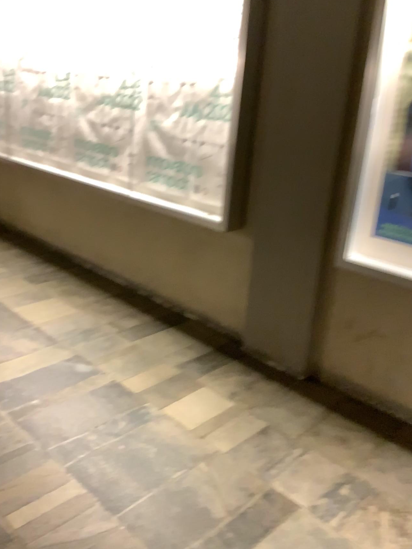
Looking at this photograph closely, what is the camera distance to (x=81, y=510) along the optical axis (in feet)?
6.43

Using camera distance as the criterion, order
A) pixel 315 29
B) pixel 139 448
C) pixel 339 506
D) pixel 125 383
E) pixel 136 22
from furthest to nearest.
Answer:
pixel 136 22, pixel 125 383, pixel 315 29, pixel 139 448, pixel 339 506

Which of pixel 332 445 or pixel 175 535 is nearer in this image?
pixel 175 535

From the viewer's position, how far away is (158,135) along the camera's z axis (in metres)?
3.43

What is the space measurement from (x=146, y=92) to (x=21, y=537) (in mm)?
2690

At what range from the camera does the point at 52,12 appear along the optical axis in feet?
12.9

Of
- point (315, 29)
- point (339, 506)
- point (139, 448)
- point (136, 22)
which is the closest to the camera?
point (339, 506)

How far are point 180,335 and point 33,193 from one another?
222 centimetres

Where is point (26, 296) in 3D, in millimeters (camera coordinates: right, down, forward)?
(-1331, 164, 3816)

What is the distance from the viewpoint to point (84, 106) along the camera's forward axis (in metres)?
3.92

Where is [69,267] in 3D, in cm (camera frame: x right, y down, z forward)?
(-118, -6, 448)

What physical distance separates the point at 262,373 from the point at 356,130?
1453 mm

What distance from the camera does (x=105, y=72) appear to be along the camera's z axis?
3678 mm

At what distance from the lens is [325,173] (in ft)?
8.64

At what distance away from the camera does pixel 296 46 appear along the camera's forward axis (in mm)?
2577

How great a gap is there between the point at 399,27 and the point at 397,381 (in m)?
1.67

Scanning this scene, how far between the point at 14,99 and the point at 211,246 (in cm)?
255

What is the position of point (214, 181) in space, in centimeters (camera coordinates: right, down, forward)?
(5, -58, 319)

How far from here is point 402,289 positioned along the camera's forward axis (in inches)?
98.7

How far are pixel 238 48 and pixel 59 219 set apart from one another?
7.70ft

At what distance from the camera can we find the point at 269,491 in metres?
2.14

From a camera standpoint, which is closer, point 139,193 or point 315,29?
point 315,29

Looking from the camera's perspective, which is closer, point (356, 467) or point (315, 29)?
point (356, 467)
